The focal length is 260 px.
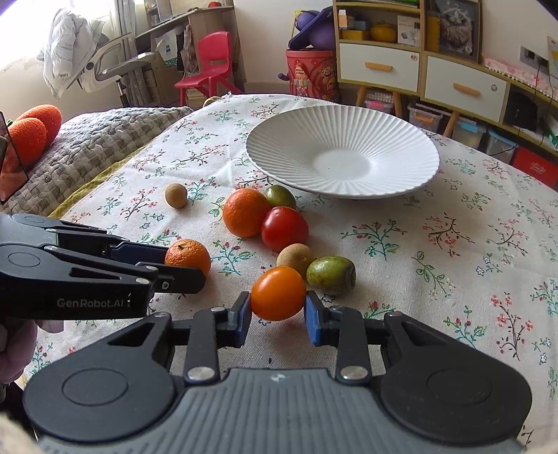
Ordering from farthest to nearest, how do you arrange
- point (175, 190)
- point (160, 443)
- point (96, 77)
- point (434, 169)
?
point (96, 77) → point (175, 190) → point (434, 169) → point (160, 443)

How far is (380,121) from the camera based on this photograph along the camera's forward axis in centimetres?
30.4

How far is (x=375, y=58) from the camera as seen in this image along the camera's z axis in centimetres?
85.9

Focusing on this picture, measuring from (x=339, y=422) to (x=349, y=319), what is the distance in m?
0.049

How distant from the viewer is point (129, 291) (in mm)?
104

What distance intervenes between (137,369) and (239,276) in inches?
5.89

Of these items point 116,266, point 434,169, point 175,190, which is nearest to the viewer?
point 116,266

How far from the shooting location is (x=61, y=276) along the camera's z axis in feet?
0.261

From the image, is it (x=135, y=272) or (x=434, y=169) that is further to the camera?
(x=434, y=169)

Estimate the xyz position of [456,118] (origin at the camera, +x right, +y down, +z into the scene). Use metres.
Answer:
(0.789, -0.521, 0.855)

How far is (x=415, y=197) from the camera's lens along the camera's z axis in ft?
0.804

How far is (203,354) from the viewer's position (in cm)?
6.4

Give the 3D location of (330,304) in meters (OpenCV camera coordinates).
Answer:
(0.037, 0.047, 0.175)

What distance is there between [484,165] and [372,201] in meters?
0.237

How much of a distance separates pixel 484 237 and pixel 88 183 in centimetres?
53.3

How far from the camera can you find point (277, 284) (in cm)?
13.7

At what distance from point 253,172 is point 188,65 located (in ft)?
5.081

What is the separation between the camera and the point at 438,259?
0.190 metres

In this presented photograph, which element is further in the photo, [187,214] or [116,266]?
[187,214]

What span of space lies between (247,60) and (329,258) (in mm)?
1787

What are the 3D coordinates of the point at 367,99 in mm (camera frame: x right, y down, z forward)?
(430, -657, 1062)

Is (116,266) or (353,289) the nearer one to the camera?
(116,266)

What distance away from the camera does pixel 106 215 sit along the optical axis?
0.274m
